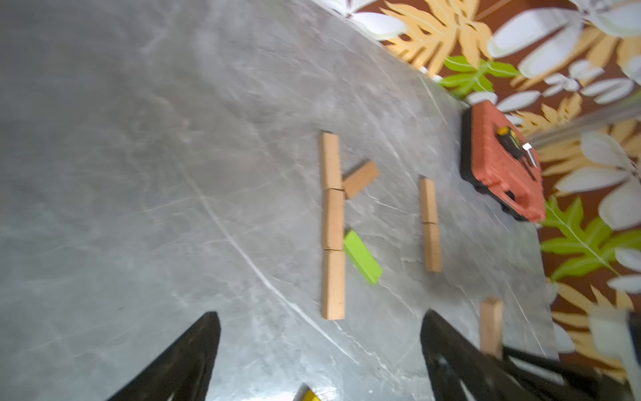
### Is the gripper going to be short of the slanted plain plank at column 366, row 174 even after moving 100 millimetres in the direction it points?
Yes.

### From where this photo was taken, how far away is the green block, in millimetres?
307

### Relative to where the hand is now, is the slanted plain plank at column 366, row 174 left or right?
right

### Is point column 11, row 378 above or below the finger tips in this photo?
Below.

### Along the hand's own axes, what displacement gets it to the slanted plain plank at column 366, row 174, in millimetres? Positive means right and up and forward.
[71, -37, 257]

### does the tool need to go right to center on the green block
Yes.

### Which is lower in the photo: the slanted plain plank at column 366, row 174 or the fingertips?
The fingertips.

